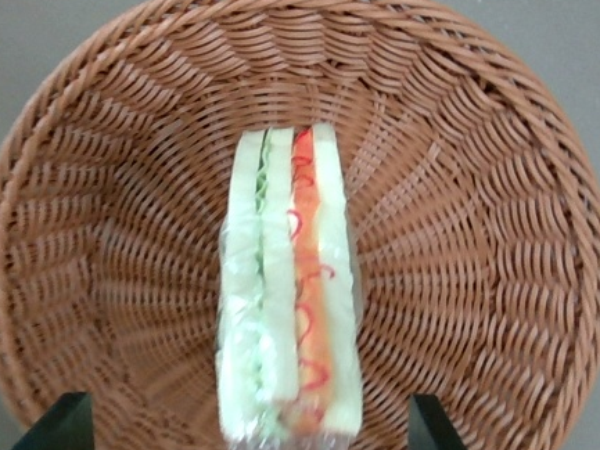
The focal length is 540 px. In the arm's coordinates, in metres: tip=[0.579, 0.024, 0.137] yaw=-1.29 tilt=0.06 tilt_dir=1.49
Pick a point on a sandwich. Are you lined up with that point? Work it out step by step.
Sandwich: pixel (288, 292)
Where the gripper would land: (259, 384)
Offset right in the picture ~ 0.008 m
Offset up in the picture ~ 0.025 m
Picture right, in the arm's axes = (cos(yaw), sin(yaw)) = (cos(-1.29), sin(-1.29)) = (0.277, -0.961)
Picture up, in the arm's axes = (-sin(yaw), cos(yaw)) = (0.961, 0.277)
Move = offset right * picture right + offset up * picture up = 0.008 * (0.277, -0.961) + 0.025 * (0.961, 0.277) = (0.026, -0.001) m
Target = tip + move = (0.579, 0.024) + (0.026, -0.001) = (0.605, 0.023) m
Length of the move = sqrt(0.026**2 + (-0.001)**2) = 0.026 m
Lined up (within 0.02 m)? 0.026 >= 0.02, so no
